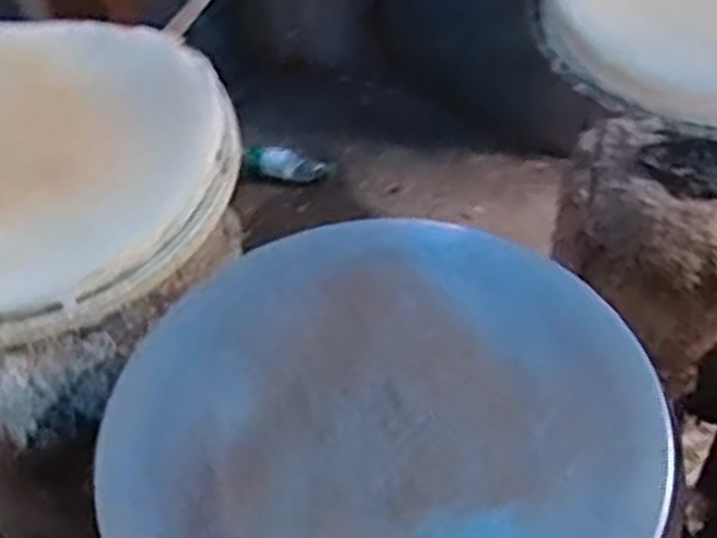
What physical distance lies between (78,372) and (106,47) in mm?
351

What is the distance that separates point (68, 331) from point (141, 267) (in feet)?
0.25

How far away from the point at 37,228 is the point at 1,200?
0.164 feet

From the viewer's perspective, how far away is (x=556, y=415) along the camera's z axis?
60.4 cm

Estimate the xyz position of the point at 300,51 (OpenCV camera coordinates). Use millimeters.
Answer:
(-145, -542, 2266)

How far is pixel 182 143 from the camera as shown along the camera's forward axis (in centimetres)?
82.0

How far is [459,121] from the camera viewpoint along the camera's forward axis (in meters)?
2.12

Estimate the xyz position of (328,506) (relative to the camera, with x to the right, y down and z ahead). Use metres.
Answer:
(-0.019, 0.149, 0.577)

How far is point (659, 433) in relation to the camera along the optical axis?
582mm

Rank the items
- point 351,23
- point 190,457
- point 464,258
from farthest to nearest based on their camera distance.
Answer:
point 351,23
point 464,258
point 190,457

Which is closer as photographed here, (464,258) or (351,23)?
(464,258)

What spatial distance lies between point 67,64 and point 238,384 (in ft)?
1.46

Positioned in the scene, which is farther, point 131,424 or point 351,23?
point 351,23

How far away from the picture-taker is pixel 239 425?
61.7 cm

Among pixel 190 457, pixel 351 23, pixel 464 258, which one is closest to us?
pixel 190 457

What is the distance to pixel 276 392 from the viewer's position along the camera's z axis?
635 mm

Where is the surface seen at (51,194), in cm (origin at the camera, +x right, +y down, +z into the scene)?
(-27.2, -6.6, 80.4)

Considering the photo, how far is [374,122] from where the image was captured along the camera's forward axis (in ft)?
7.39

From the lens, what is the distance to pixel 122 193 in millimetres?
797

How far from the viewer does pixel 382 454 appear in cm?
59.9

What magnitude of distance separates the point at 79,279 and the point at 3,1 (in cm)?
95.9

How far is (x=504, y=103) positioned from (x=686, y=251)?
1.05 m
